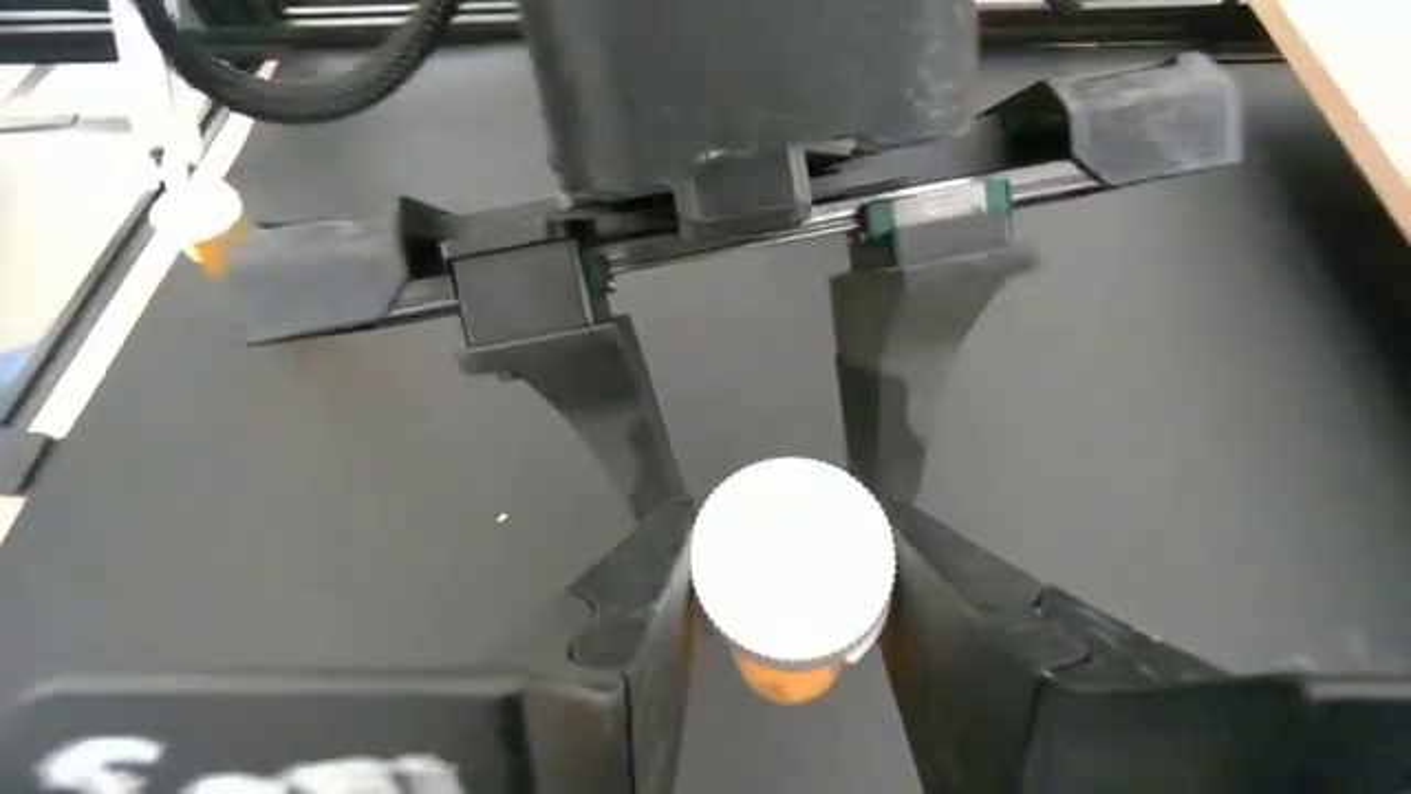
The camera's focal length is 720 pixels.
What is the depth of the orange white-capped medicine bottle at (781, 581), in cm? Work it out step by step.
Actual size ≈ 2.6 cm
Endpoints: (713, 624), (888, 516)
Size in the image = √((888 - 713)² + (624 - 516)²) = 206 px
Distance = focal length · actual size / size in the image = 720 · 2.6 / 206 = 9.1 cm
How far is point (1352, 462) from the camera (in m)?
0.24
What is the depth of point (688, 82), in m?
0.07
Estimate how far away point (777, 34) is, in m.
0.07
